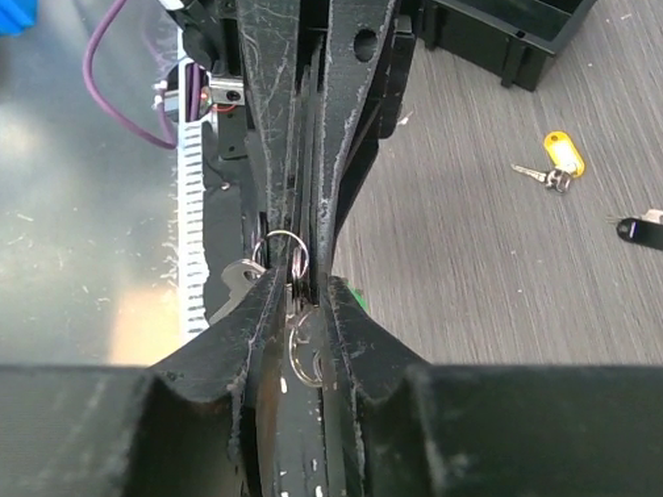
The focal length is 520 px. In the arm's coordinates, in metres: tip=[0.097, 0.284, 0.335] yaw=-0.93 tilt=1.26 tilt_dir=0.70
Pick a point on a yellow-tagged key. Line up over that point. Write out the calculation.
Yellow-tagged key: pixel (561, 149)
Where the gripper would land: (305, 290)
Gap right in the image ≈ 0.182 m
Gap up in the image ≈ 0.199 m
Image right, in the arm's axes = (cos(yaw), sin(yaw)) = (cos(-0.93), sin(-0.93)) = (0.598, -0.802)
Image up, in the arm's axes = (-sin(yaw), cos(yaw)) = (0.802, 0.598)
Move = gap right * image right + gap up * image up = 0.182 * (0.598, -0.802) + 0.199 * (0.802, 0.598) = (0.268, -0.027) m
Target = tip + move = (0.097, 0.284) + (0.268, -0.027) = (0.365, 0.257) m
Length of the move = sqrt(0.268^2 + (-0.027)^2) = 0.269 m
Lined up before the move (within 0.02 m)? 0.269 >= 0.02, so no
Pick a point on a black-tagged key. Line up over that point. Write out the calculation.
Black-tagged key: pixel (639, 232)
Where the gripper would land: (305, 290)
Gap right in the image ≈ 0.232 m
Gap up in the image ≈ 0.115 m
Image right, in the arm's axes = (cos(yaw), sin(yaw)) = (cos(-0.93), sin(-0.93)) = (0.598, -0.802)
Image up, in the arm's axes = (-sin(yaw), cos(yaw)) = (0.802, 0.598)
Move = gap right * image right + gap up * image up = 0.232 * (0.598, -0.802) + 0.115 * (0.802, 0.598) = (0.231, -0.117) m
Target = tip + move = (0.097, 0.284) + (0.231, -0.117) = (0.328, 0.167) m
Length of the move = sqrt(0.231^2 + (-0.117)^2) = 0.259 m
Lined up before the move (within 0.02 m)? 0.259 >= 0.02, so no
